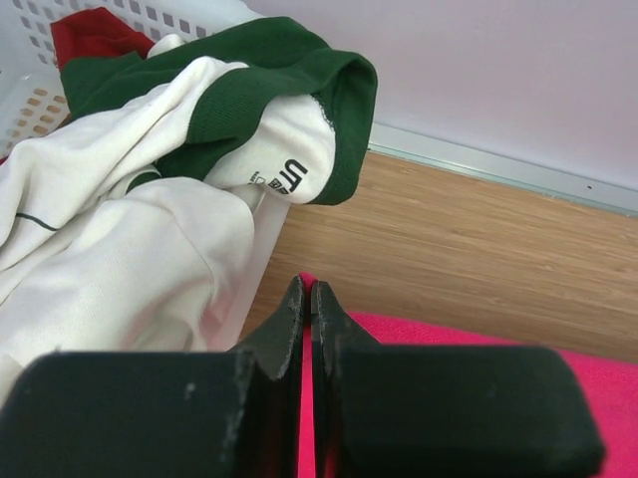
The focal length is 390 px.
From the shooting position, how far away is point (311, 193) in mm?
183

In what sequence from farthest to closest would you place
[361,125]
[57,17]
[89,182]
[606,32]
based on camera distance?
[57,17] > [606,32] > [361,125] > [89,182]

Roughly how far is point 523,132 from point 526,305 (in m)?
0.14

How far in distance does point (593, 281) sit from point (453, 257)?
0.417 feet

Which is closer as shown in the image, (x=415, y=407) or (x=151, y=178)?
(x=415, y=407)

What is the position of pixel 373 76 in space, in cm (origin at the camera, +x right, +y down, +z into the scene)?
(2.8, -8.6, 20.2)

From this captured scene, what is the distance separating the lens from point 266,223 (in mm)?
189

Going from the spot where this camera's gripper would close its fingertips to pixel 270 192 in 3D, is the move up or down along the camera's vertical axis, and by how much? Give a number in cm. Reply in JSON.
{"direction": "up", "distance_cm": 4.1}

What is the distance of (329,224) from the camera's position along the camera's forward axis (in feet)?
1.01

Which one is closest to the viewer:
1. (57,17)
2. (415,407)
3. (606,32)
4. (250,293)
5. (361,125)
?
(415,407)

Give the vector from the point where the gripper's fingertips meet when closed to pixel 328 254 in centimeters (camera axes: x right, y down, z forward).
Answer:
(1.0, -0.8, 15.1)

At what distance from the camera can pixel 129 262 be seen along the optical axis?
12.6 cm

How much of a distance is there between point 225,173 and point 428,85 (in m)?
0.19

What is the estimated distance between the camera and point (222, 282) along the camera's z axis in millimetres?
134

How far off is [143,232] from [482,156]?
30.8 cm

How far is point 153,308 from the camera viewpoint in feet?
0.41

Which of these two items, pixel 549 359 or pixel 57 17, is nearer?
pixel 549 359

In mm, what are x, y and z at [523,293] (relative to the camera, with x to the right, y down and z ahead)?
(166, 42, 316)

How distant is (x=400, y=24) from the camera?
0.25 metres

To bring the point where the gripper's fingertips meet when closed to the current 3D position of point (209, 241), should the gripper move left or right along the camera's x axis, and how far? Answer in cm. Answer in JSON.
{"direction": "left", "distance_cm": 3.4}

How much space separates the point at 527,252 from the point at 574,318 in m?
0.06

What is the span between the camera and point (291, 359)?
7.6 cm

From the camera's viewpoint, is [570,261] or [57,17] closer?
[57,17]

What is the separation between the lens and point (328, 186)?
0.19 m

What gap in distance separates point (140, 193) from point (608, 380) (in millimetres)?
275

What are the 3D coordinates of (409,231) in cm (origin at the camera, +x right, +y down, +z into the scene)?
(7.2, -0.8, 31.6)

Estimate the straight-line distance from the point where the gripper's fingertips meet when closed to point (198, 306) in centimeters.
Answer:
4.1
